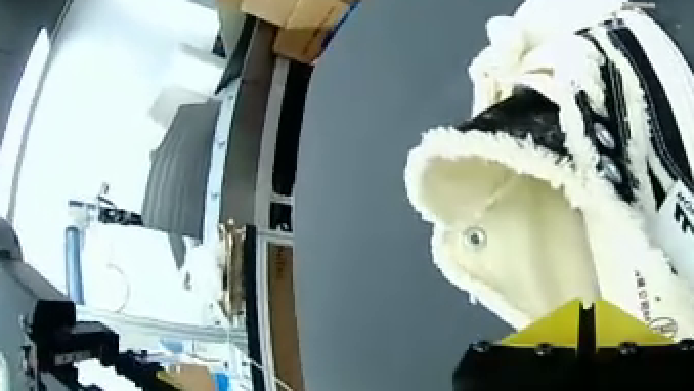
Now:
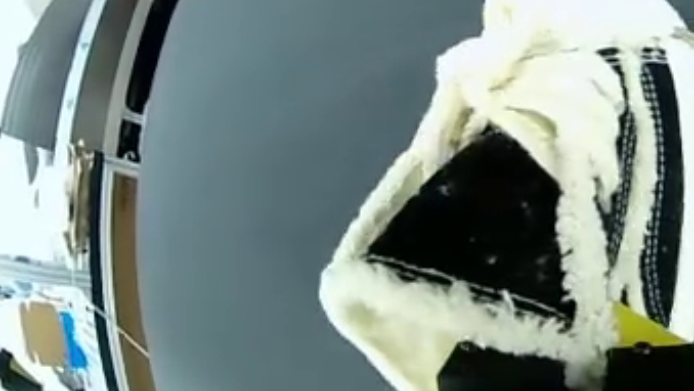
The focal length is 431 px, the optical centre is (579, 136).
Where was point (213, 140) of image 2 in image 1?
[363, 172]
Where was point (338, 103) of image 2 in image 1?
[470, 105]
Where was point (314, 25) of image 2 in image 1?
[440, 54]
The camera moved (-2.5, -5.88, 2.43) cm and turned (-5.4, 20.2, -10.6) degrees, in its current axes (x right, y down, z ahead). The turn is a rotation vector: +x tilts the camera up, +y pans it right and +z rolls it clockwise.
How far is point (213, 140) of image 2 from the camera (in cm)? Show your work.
In image 1: (363, 172)
Lens distortion: too large to triangulate
Estimated depth ≈ 30.6 cm
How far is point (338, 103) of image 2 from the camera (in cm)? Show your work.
In image 1: (470, 105)
Lens distortion: too large to triangulate
Estimated depth ≈ 26.5 cm
